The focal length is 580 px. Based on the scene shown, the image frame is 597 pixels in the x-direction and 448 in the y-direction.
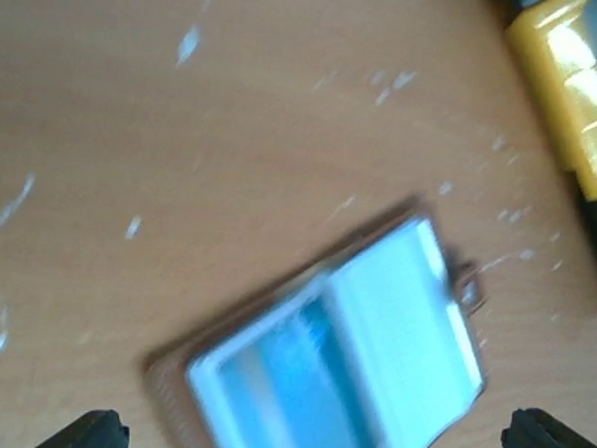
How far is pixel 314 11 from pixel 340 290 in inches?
4.80

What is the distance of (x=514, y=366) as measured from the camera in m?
0.327

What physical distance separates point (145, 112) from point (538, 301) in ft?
0.846

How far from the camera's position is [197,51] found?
21.8 centimetres

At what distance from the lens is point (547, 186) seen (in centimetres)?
36.1

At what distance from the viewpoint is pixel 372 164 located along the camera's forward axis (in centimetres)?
27.0

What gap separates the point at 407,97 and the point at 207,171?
12.0 cm

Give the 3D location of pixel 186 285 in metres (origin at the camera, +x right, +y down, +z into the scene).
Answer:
(-0.040, 0.022, 0.209)

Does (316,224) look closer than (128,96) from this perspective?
No

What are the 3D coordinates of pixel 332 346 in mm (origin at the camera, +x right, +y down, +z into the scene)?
(14, 49, 231)

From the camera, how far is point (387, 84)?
11.03 inches

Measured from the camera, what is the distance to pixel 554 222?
0.365 metres

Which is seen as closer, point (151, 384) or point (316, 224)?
point (151, 384)

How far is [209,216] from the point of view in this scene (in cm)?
21.6

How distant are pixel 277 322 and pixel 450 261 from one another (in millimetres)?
120

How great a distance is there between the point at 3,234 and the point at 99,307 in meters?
0.037

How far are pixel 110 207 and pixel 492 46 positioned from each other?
246 mm

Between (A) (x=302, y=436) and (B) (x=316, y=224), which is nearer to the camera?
(A) (x=302, y=436)

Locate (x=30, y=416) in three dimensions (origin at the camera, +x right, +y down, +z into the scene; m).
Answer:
(-0.080, 0.058, 0.174)

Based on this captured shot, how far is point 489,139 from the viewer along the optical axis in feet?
1.076

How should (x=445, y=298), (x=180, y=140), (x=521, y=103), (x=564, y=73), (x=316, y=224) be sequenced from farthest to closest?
(x=521, y=103), (x=564, y=73), (x=445, y=298), (x=316, y=224), (x=180, y=140)

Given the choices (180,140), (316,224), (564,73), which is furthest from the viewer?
(564,73)

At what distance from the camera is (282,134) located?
0.239m
